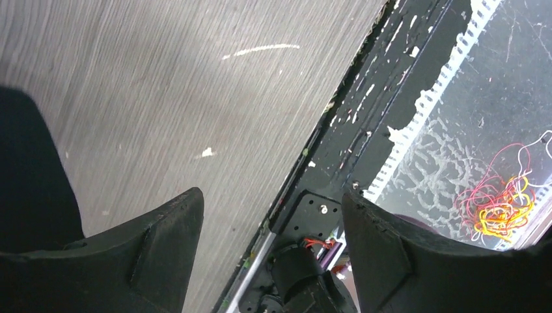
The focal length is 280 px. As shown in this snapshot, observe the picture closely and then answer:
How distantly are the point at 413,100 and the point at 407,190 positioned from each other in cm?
13.3

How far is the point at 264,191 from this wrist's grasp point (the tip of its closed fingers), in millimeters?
193

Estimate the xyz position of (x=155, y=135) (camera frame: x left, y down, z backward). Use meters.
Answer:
(0.119, -0.022, -0.277)

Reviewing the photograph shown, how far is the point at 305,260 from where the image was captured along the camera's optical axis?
33.8 cm

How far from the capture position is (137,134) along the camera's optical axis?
272 millimetres

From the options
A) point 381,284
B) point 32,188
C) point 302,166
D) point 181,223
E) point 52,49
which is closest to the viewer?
point 381,284

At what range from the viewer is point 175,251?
10.7cm

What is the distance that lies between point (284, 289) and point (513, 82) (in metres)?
0.421

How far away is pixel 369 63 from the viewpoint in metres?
0.317

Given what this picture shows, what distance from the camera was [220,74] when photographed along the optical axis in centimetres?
27.4

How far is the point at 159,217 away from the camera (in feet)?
0.324

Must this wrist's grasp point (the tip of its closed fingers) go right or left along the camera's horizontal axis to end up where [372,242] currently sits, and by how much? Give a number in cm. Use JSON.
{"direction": "right", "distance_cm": 3.7}

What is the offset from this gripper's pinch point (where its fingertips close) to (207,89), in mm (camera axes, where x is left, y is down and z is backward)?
(64, -85, -127)

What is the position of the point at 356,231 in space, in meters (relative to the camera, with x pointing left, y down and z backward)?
(-0.034, 0.031, -0.119)

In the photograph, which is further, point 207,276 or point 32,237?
point 207,276

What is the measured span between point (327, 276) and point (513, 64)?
379 millimetres

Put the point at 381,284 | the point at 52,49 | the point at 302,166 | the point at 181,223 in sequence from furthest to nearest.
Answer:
1. the point at 302,166
2. the point at 52,49
3. the point at 181,223
4. the point at 381,284

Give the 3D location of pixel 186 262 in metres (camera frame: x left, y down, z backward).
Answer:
(0.039, 0.045, -0.121)

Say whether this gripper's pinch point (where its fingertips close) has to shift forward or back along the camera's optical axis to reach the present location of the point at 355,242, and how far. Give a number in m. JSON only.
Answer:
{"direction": "back", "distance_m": 0.029}

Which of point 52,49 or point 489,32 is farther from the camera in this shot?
point 489,32

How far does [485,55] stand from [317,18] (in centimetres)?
24.1

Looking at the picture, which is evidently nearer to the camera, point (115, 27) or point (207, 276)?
point (115, 27)

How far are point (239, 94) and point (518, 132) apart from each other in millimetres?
441

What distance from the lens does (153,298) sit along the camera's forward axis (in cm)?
8.8

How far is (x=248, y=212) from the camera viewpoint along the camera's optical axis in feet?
1.131

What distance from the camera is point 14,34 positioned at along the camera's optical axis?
217 millimetres

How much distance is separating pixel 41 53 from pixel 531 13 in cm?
54.1
